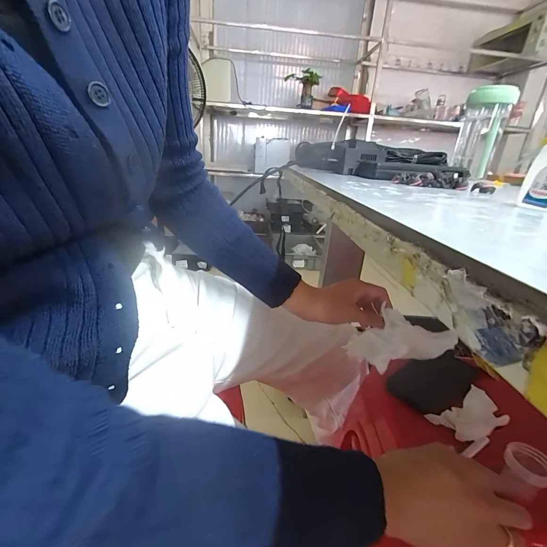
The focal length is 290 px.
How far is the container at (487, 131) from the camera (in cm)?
57.2
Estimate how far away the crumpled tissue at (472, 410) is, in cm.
34.9
